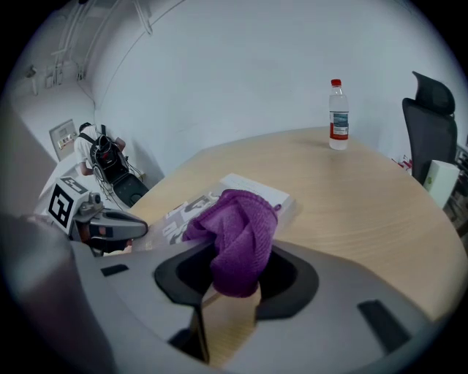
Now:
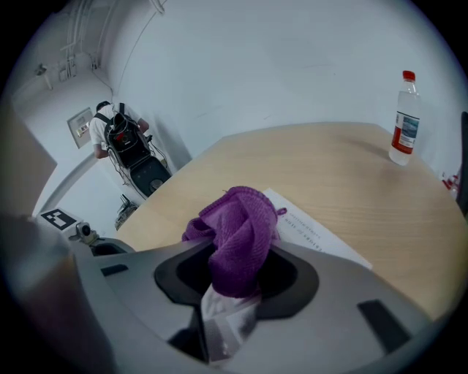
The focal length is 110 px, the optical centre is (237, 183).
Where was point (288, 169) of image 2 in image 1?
[247, 165]
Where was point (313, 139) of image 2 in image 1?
[270, 144]
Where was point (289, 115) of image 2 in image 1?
[255, 128]
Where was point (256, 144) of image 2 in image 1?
[227, 153]
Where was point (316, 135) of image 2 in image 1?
[273, 141]
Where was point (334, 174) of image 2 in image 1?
[279, 164]
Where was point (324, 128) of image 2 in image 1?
[281, 135]
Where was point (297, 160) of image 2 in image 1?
[255, 159]
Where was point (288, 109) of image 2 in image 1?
[253, 124]
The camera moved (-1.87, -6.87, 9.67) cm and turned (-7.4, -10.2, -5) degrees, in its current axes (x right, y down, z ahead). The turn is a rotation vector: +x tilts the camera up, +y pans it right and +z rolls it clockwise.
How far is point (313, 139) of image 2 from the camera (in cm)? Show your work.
In image 1: (270, 144)
Lens distortion: too large to triangulate
Estimated depth ≈ 34.7 cm
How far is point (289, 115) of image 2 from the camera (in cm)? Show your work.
In image 1: (255, 128)
Lens distortion: too large to triangulate
Estimated depth ≈ 56.0 cm
